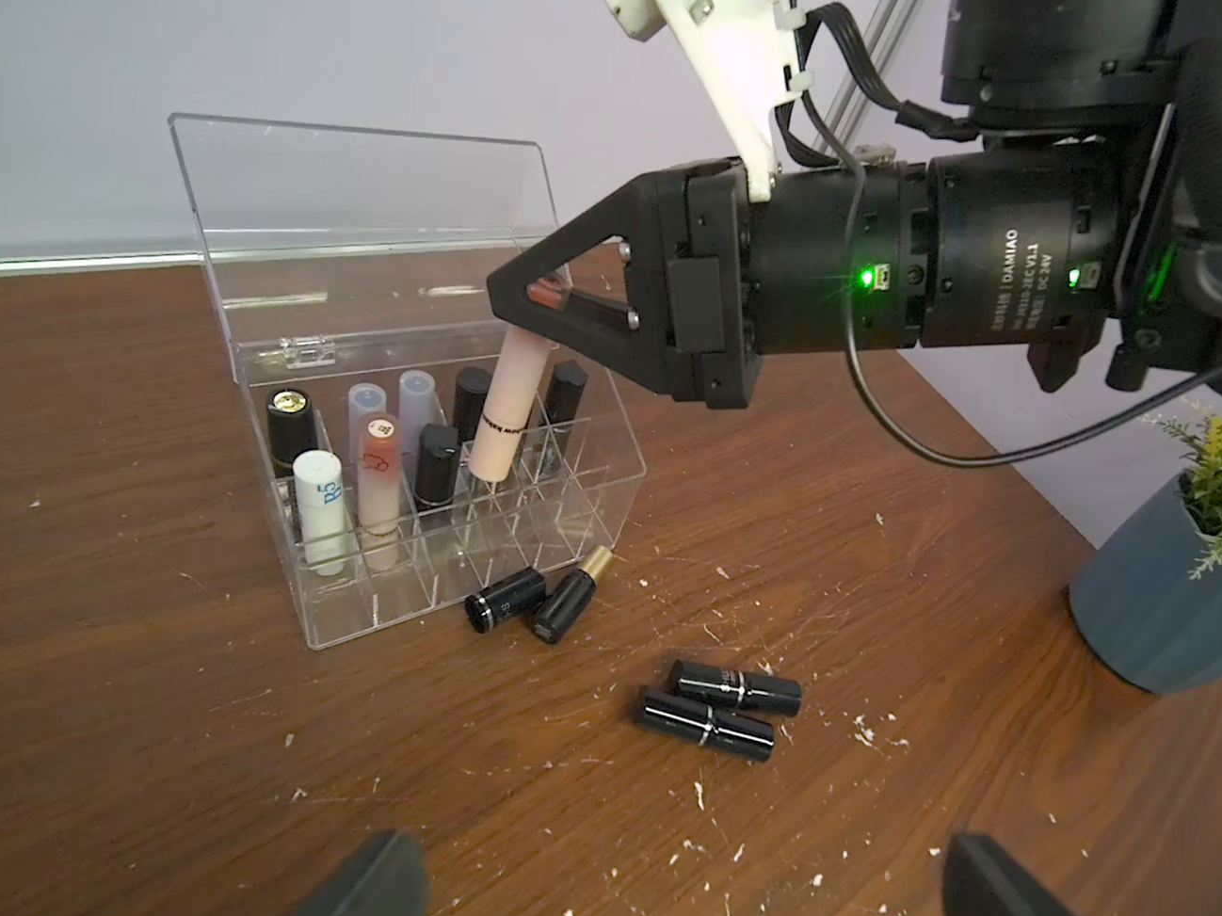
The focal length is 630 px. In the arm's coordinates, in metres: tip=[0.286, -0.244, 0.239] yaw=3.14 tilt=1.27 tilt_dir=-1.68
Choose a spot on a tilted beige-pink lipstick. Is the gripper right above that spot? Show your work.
Tilted beige-pink lipstick: pixel (506, 421)
Going straight down, the gripper lands: below the picture
Gap right in the picture ≈ -0.045 m
Gap up in the picture ≈ 0.183 m
Picture right, in the arm's axes = (cos(yaw), sin(yaw)) = (cos(3.14), sin(3.14)) = (-1.000, 0.002)
Picture up, in the arm's axes = (-sin(yaw), cos(yaw)) = (-0.002, -1.000)
Move = gap right × picture right + gap up × picture up = -0.045 × (-1.000, 0.002) + 0.183 × (-0.002, -1.000) = (0.045, -0.183) m
Target = tip + move = (0.286, -0.244) + (0.045, -0.183) = (0.331, -0.427) m
Length of the move = √(0.045² + (-0.183)²) = 0.188 m
Lined up (within 0.02 m)? 0.188 ≥ 0.02, so no
